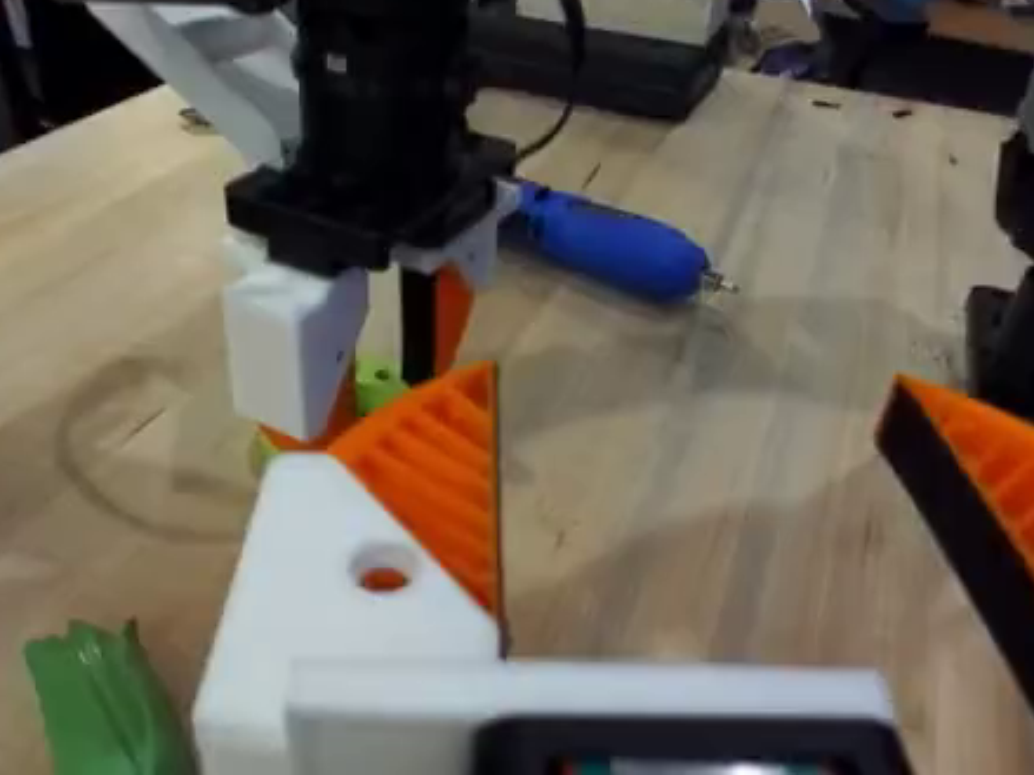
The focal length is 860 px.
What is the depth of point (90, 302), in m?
0.51
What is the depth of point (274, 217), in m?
0.28
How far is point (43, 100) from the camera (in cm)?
261.7
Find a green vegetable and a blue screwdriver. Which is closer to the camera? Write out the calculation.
Green vegetable: at (111, 719), depth ≈ 26.6 cm
Blue screwdriver: at (625, 248), depth ≈ 52.2 cm
Depths: 26.6 < 52.2
Closer: green vegetable
